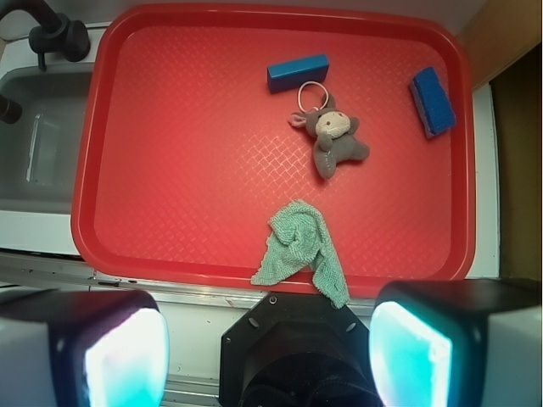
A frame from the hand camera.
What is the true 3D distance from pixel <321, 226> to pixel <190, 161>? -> About 15.3 centimetres
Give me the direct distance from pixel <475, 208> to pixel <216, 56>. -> About 32.6 centimetres
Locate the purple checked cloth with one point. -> I can't spot any purple checked cloth.
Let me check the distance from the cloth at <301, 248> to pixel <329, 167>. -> About 8.6 centimetres
